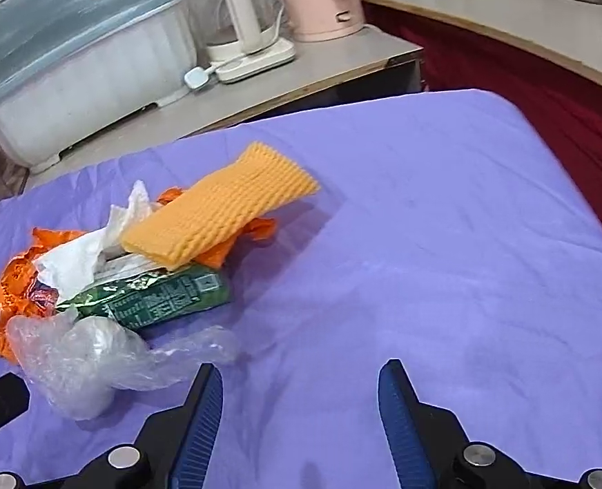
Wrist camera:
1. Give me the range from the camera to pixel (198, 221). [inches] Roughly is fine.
about 10 in
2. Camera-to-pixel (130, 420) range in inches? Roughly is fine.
about 9 in
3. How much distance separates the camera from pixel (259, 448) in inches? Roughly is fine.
about 8 in
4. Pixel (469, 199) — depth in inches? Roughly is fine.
about 12 in
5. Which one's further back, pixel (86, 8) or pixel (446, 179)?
pixel (86, 8)
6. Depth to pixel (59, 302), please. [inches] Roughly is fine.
about 10 in
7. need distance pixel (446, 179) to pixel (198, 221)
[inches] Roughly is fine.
about 8 in
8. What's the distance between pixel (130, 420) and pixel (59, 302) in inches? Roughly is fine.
about 4 in
